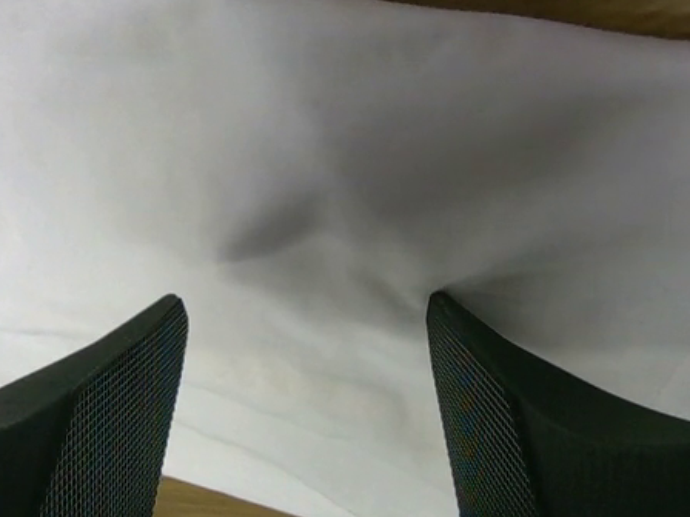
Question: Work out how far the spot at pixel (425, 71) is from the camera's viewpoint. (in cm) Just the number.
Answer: 11.0

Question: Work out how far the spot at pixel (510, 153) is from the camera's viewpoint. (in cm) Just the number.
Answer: 11.6

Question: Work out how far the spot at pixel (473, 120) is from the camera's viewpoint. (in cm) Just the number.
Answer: 11.4

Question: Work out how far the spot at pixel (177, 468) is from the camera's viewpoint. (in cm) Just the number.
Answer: 25.6

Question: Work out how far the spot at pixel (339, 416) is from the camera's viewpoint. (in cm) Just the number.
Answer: 19.5

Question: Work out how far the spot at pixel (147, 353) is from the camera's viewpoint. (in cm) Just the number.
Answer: 11.9

